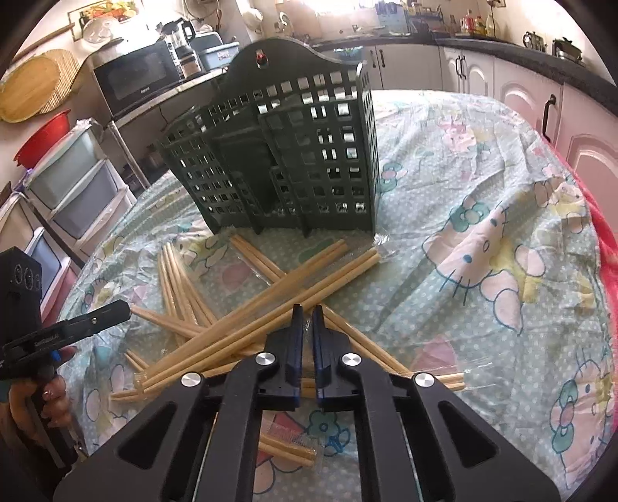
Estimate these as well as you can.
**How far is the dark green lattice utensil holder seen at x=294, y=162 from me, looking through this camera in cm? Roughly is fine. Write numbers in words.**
Fifteen centimetres

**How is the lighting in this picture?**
Bright and fairly even indoor light

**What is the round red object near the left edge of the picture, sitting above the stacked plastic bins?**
It looks like a red plastic bowl or basin.

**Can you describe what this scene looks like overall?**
A kitchen table covered with a cartoon-patterned cloth holds a dark lattice holder and a loose pile of wooden chopsticks. Black gripper fingers reach in from the bottom, and a hand with another black device is at the left. Behind the table are pale cabinets with a dark countertop, a microwave and stacked plastic bins.

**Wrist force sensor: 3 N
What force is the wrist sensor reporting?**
The wrist force sensor reports 3 N.

